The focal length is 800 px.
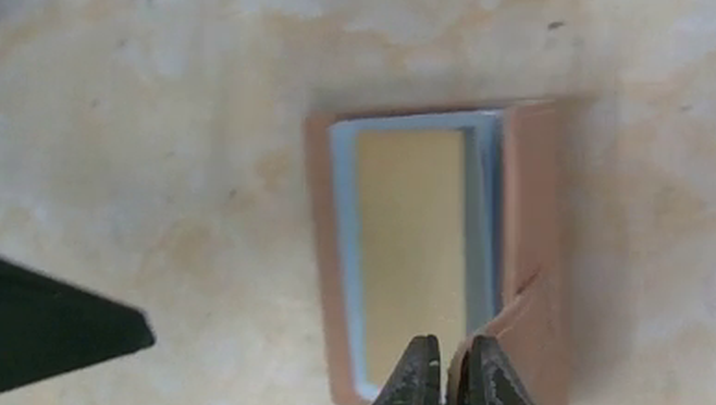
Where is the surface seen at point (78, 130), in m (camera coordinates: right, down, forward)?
(-0.103, -0.027, 0.322)

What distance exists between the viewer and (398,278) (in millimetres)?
262

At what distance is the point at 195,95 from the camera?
299mm

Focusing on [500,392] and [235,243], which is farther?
[235,243]

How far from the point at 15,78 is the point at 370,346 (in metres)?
0.174

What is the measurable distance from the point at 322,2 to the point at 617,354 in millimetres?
152

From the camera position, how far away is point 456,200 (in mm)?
247

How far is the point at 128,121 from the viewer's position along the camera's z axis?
0.313m

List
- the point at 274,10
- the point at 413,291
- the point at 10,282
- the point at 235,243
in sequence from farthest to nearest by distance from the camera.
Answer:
the point at 235,243 → the point at 274,10 → the point at 413,291 → the point at 10,282

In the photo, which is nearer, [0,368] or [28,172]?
[0,368]

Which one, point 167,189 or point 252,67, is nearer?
point 252,67

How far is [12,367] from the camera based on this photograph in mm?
227

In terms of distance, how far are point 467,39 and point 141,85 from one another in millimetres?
124

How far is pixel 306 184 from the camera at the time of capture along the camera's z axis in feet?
0.941

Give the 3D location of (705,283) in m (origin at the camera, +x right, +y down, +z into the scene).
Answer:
(0.109, 0.025, 0.236)

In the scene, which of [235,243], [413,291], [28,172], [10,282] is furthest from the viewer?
[28,172]

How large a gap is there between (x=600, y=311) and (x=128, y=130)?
18.4 centimetres

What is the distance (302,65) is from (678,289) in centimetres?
14.5

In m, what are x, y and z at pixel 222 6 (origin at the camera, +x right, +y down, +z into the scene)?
(-0.045, -0.067, 0.289)

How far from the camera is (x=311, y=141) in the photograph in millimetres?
283

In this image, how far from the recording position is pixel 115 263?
1.068 feet

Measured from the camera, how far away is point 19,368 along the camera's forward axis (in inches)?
8.99

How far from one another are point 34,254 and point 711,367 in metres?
0.262
